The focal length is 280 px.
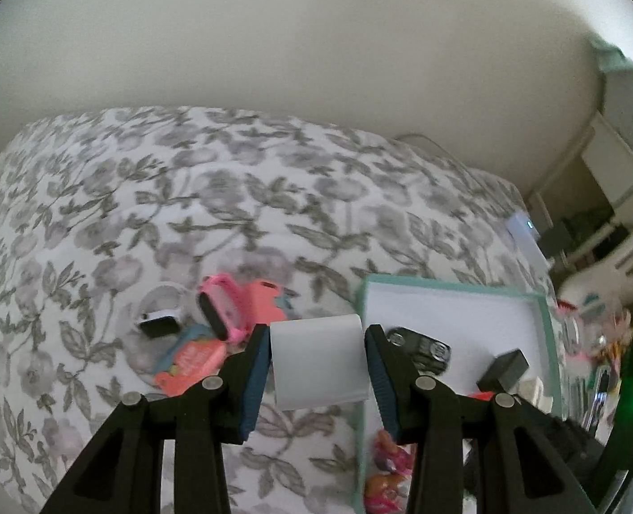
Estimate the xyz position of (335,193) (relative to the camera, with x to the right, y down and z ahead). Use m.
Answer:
(0.025, -0.081, 0.345)

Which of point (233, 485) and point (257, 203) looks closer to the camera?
point (233, 485)

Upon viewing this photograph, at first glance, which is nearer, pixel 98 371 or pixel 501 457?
pixel 501 457

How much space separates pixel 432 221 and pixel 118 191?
0.430 metres

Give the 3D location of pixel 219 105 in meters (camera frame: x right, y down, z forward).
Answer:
(-0.179, -0.283, 0.433)

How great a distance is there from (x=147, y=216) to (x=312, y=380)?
11.11 inches

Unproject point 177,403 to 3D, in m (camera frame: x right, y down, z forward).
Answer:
(-0.042, 0.044, 0.067)

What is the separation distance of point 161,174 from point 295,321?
1.026 ft

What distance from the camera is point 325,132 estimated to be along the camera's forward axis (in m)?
0.416

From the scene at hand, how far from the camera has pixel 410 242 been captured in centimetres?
32.3

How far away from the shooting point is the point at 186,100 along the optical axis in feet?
1.375

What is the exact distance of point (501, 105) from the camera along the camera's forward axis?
0.378 meters

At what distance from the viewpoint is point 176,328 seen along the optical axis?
220 mm

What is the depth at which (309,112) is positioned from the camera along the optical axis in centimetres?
44.6

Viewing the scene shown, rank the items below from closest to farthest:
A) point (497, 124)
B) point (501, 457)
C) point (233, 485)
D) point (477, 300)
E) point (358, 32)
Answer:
point (501, 457) < point (233, 485) < point (477, 300) < point (358, 32) < point (497, 124)

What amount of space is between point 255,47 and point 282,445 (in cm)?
53.4

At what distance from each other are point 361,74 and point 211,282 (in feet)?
1.311

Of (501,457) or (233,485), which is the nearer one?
(501,457)

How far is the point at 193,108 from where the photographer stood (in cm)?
40.6

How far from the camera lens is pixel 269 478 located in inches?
6.90

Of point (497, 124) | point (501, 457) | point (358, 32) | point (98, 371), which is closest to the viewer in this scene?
point (501, 457)

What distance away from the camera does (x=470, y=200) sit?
0.403 meters

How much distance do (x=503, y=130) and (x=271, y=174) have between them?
1.528 feet
